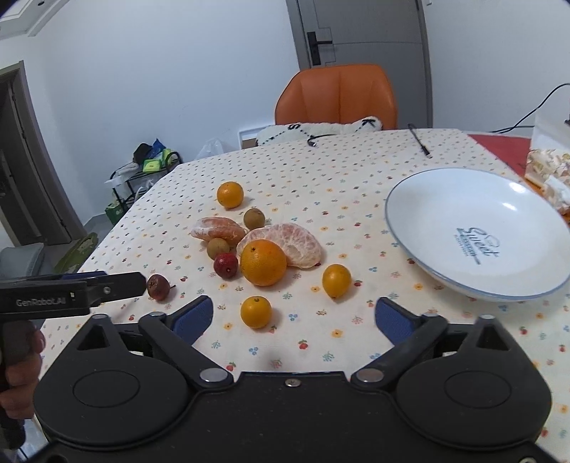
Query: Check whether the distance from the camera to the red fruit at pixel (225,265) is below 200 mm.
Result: No.
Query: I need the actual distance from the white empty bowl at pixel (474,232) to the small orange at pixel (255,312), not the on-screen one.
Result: 229 mm.
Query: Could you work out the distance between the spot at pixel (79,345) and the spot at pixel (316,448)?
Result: 76 mm.
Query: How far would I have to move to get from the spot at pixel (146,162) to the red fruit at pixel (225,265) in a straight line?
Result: 1844 mm.
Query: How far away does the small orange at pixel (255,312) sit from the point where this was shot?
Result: 194 mm.
